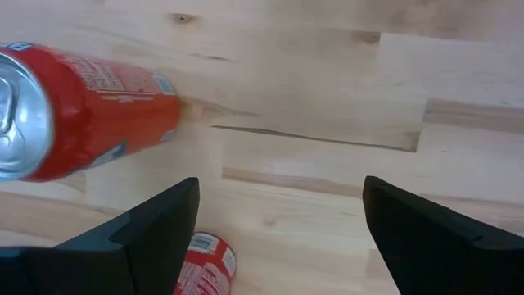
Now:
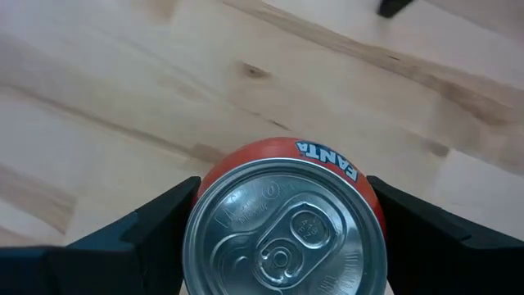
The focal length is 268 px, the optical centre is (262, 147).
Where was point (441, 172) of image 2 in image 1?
[377, 58]
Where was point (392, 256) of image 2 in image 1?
on the gripper
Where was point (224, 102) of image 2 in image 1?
[167, 52]
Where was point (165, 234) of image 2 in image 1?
on the gripper
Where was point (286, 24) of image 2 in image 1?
out of view
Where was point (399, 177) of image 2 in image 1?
[336, 74]
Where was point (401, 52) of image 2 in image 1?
out of view
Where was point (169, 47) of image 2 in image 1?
[112, 19]
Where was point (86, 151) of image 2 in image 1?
hidden
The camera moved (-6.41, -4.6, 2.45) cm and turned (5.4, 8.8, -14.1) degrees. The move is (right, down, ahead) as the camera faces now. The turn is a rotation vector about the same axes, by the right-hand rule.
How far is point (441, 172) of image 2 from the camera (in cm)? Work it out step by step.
Match in image 1: (377, 58)
Lens distortion: small
Without the rotation = (377, 58) rotated by (-5.4, -8.8, 14.1) degrees = (343, 112)
Shift in x = 343 - 441 = -98 px
Pixels from centre = 343 - 262 = 81 px
Depth = (focal length · move right - pixels from centre · move ahead) / shift = (268 · (-6.41) - 81 · 2.45) / (-98) = (-1717.88 - 198.45) / (-98) = -1916.33 / (-98) = 19.6 cm
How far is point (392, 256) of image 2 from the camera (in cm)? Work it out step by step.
Match in image 1: it moves with the camera, so can't triangulate
Depth by eye ≈ 9.2 cm
